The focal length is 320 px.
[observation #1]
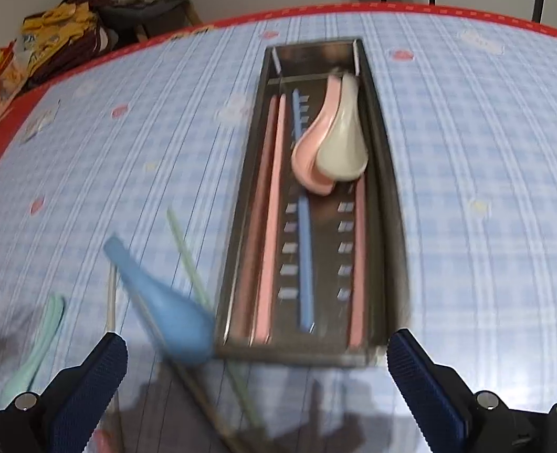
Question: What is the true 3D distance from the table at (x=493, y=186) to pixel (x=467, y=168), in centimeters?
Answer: 2.5

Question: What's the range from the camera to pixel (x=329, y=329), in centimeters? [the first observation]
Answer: 18.3

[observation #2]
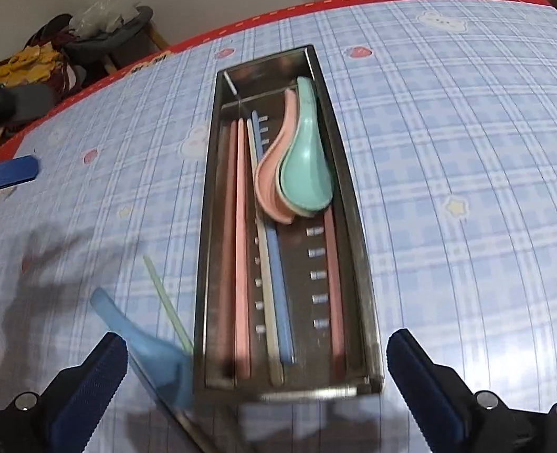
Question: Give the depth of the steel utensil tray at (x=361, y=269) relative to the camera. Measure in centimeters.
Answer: 15.8

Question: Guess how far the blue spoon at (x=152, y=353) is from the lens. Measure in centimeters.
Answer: 20.8

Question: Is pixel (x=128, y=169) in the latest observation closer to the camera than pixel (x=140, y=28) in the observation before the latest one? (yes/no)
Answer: yes

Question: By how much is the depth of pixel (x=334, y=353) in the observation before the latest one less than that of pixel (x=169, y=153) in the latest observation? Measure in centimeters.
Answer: 17.3

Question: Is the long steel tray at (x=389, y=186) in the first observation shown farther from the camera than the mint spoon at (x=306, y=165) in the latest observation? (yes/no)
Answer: no

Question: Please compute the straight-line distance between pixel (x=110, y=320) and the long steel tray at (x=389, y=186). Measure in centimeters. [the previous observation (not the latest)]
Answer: 21.6

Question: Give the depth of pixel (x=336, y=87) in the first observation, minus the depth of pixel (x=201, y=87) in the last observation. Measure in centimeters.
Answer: -9.1

